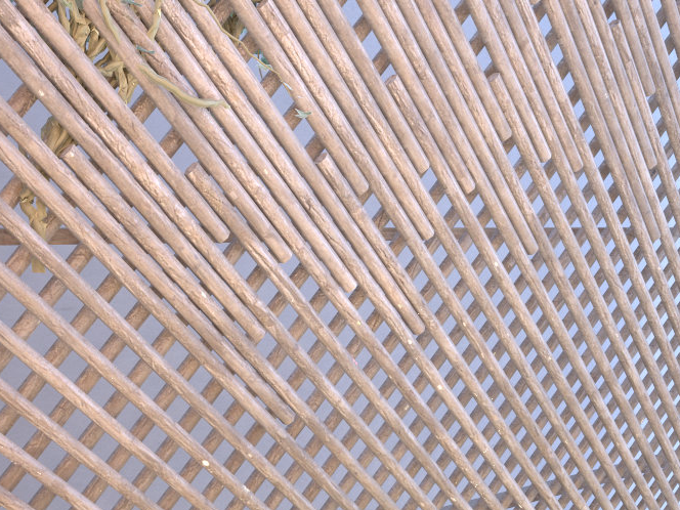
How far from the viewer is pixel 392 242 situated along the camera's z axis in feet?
7.07

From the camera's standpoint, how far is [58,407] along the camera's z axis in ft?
5.41

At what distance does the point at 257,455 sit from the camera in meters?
1.86

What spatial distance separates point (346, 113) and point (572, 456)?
1.27 metres

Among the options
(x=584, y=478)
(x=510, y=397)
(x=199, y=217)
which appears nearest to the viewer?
(x=199, y=217)

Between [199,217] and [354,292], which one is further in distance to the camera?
[354,292]

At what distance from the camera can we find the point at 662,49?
2575 mm

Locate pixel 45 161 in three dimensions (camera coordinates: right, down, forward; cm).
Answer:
(-50, -15, 157)

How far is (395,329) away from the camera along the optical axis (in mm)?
2089

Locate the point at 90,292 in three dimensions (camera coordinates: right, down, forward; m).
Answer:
(-0.46, 0.07, 1.62)

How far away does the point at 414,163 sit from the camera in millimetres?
2096

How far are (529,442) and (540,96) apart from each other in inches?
35.9

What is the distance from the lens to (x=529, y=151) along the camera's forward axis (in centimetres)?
230

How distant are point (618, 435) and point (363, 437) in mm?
1045

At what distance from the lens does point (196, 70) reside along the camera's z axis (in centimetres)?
174

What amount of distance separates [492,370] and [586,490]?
747 millimetres

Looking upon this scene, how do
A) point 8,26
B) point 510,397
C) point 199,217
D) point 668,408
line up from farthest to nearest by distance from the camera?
1. point 668,408
2. point 510,397
3. point 199,217
4. point 8,26

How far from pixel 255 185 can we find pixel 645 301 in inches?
55.5

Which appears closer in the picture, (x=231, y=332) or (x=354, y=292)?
(x=231, y=332)

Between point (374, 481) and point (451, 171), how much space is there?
741 mm

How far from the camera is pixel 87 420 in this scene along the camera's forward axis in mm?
3049

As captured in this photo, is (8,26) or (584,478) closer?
(8,26)

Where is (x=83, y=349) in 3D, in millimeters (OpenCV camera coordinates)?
(-481, 168, 1610)
